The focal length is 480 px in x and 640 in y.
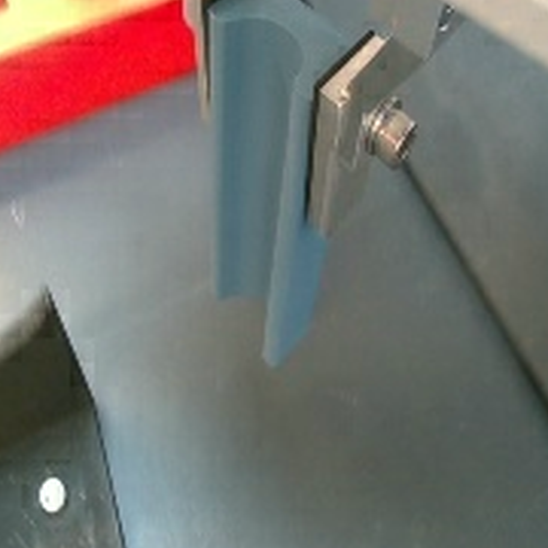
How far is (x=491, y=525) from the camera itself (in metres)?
0.221

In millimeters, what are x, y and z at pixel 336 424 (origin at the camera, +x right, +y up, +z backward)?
(30, -54, -234)

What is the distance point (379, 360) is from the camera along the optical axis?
0.250 meters

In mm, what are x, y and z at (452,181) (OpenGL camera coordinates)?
(105, 42, -283)

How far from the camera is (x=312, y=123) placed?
11.4cm

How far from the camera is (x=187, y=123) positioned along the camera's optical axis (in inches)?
12.19

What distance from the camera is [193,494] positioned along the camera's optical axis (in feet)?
0.703

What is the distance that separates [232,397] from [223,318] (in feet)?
0.110

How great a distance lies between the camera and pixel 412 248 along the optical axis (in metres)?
0.283

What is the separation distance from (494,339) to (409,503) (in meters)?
0.087

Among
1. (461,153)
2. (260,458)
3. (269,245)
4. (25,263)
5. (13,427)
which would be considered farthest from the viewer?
(461,153)

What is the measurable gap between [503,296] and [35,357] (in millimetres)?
230

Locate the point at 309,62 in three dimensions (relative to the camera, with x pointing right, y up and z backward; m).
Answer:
(0.009, 0.039, -0.116)

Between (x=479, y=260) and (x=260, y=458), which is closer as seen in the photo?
(x=260, y=458)

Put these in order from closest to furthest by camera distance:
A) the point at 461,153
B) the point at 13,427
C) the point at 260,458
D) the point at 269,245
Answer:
the point at 269,245, the point at 13,427, the point at 260,458, the point at 461,153

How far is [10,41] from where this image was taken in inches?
10.10

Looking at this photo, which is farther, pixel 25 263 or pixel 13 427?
pixel 25 263

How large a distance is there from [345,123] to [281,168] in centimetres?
4.5

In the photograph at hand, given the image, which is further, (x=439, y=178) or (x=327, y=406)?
(x=439, y=178)

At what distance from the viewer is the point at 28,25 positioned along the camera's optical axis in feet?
0.863

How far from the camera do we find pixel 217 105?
13.9 cm

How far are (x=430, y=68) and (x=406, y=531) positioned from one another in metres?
0.203

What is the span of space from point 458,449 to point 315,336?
79 millimetres
